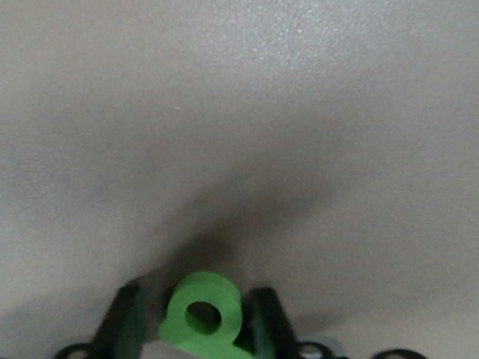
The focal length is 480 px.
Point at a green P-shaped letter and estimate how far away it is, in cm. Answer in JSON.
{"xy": [207, 338], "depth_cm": 14.8}
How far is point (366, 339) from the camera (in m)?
0.154
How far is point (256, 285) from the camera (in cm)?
15.3
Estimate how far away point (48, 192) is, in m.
0.151
